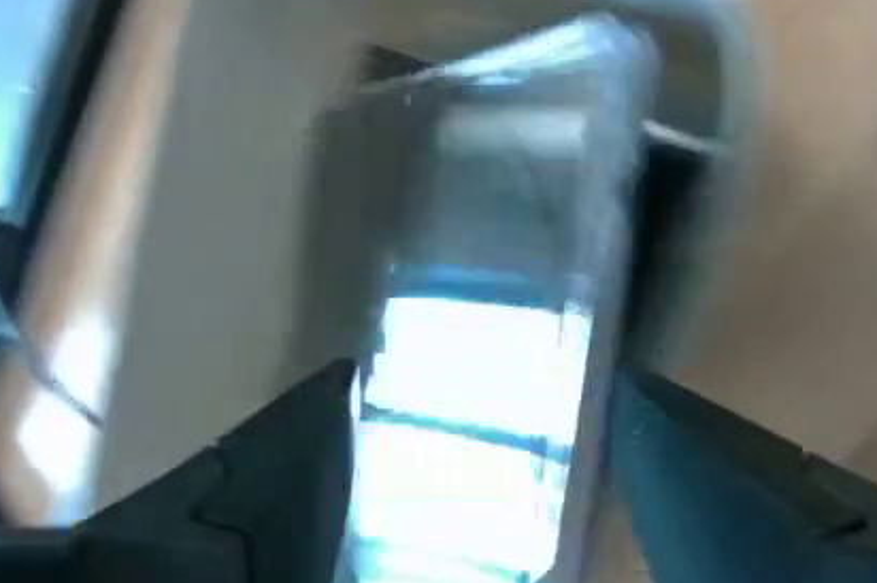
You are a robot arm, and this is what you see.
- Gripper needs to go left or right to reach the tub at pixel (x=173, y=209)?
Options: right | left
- left
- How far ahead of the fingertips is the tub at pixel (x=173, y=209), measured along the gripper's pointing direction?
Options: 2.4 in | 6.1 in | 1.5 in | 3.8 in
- 3.8 in
